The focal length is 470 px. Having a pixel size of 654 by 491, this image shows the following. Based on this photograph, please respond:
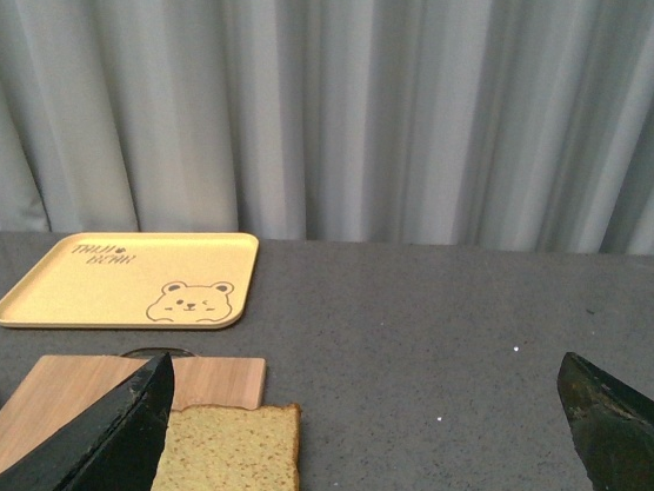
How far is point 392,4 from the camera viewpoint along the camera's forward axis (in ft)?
1.990

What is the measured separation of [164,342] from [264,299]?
139 mm

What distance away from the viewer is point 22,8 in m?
0.569

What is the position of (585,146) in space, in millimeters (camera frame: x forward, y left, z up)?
(696, -379, 145)

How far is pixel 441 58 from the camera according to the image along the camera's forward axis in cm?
63.6

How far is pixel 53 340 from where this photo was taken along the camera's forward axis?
53.1 cm

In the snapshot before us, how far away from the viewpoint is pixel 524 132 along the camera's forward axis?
2.237 feet

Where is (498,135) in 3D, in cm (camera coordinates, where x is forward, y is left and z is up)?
(70.3, -25.4, 16.2)

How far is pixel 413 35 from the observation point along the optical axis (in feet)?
2.106

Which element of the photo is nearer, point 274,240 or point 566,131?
point 566,131

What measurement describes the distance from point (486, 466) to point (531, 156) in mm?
460

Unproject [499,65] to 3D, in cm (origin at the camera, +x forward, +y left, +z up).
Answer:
(64.6, -23.4, 24.5)

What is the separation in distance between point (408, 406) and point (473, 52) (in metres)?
0.449

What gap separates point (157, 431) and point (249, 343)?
1.495ft

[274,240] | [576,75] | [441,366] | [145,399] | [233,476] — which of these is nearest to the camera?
[145,399]

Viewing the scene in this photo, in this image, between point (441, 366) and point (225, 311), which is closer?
point (441, 366)

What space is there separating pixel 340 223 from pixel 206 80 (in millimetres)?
296

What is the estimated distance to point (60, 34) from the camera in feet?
1.928

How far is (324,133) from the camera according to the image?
28.10 inches

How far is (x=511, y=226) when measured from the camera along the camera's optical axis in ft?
2.457

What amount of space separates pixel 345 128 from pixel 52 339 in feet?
1.554

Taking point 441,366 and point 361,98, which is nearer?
point 441,366

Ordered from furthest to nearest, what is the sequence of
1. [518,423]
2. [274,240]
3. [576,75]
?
[274,240], [576,75], [518,423]
